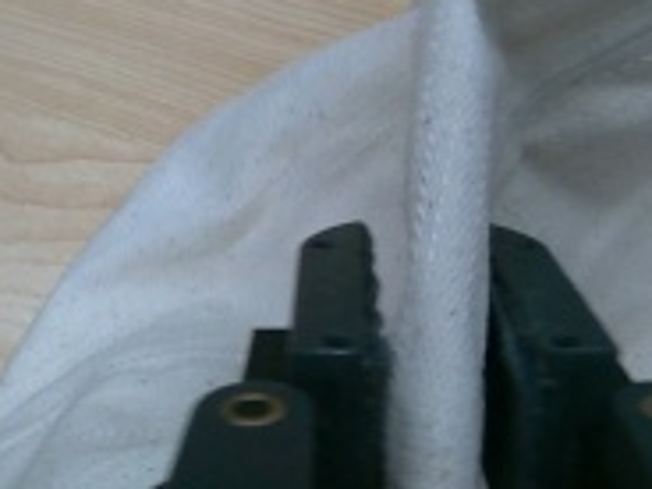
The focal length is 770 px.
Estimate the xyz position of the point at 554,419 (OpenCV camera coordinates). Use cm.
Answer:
(2.2, 1.7, 7.4)

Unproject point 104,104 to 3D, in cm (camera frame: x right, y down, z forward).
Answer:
(-5.9, -3.8, 20.8)

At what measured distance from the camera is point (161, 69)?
21.3 centimetres

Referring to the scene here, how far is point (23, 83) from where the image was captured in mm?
211

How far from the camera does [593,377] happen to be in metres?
0.074

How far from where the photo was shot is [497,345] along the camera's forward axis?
83mm

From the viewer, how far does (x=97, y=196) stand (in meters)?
0.195

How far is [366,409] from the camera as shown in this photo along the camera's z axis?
78 mm

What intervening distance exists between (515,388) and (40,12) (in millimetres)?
195

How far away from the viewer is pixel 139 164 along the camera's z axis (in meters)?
0.199

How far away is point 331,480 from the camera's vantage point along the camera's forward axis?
7.9 centimetres

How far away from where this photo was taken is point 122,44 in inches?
8.53

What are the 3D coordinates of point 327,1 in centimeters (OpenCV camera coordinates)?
(0.1, -7.0, 22.3)
